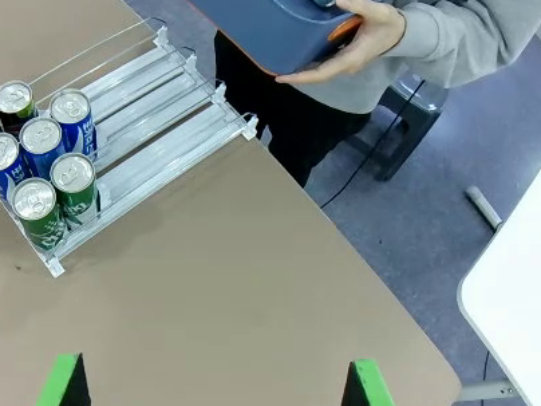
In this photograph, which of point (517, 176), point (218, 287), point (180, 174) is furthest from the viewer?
point (517, 176)

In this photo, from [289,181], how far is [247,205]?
0.083 metres

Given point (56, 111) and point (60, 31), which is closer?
point (56, 111)

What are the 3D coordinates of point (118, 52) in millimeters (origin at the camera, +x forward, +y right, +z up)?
(759, -250, 257)

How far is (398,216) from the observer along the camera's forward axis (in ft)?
6.127

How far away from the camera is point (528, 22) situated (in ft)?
1.786

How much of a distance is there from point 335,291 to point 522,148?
2003 millimetres

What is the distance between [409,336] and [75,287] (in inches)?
19.49

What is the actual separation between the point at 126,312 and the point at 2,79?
1.437 feet

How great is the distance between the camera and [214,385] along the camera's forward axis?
1.971ft

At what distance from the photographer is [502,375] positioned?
173.7 cm

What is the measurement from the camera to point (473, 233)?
1.946 metres

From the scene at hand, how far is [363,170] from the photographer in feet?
6.231

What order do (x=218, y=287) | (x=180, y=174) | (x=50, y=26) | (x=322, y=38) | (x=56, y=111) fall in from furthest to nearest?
1. (x=50, y=26)
2. (x=180, y=174)
3. (x=218, y=287)
4. (x=56, y=111)
5. (x=322, y=38)

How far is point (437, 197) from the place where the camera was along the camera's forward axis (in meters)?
1.956

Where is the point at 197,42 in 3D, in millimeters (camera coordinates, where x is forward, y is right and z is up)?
(1910, -288, 669)

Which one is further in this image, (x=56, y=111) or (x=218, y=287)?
(x=218, y=287)

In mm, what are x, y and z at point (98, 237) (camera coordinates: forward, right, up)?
(634, -236, -47)

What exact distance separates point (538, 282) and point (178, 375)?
688mm

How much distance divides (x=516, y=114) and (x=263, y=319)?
87.54 inches

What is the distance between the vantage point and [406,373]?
680 millimetres

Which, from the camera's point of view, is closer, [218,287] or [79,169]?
[79,169]

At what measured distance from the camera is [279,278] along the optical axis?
2.238 ft
